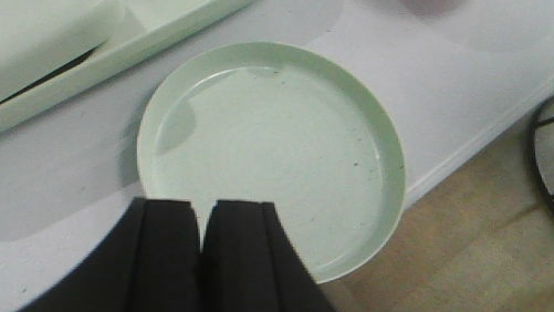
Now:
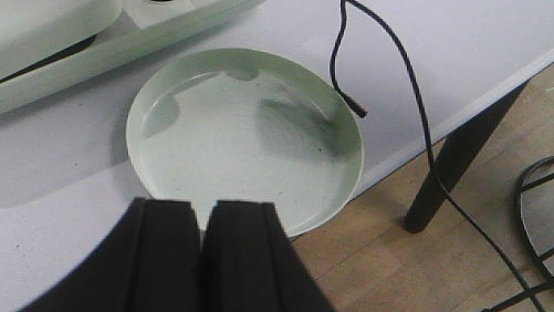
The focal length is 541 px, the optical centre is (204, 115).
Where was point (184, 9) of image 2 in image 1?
[197, 3]
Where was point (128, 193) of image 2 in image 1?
hidden
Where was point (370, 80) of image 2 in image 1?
[410, 70]
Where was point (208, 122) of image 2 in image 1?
[228, 132]
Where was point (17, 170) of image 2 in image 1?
[14, 200]
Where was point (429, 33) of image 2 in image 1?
[476, 7]
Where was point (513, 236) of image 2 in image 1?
[527, 174]
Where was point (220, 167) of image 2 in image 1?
[243, 189]
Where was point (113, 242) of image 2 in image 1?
on the gripper
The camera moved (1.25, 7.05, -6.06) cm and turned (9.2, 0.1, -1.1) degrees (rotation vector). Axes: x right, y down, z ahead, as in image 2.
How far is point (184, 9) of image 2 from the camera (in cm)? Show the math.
Same point in image 1: (197, 3)
Lens distortion: small
With the camera's turn undone = (197, 3) rotated by (-9.2, -0.1, 1.1) degrees = (197, 91)
Shift in y = 91 - 9 = 82 px
Pixels from centre = 91 - 115 = -24 px
Depth = (focal length * move down - pixels from centre * move ahead) / shift = (541 * 7.05 - (-24) * (-6.06)) / 82 = (3814.05 - 145.44) / 82 = 3668.61 / 82 = 44.7 cm
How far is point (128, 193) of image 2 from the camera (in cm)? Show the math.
Same point in image 1: hidden, so can't triangulate
Depth ~ 40.7 cm
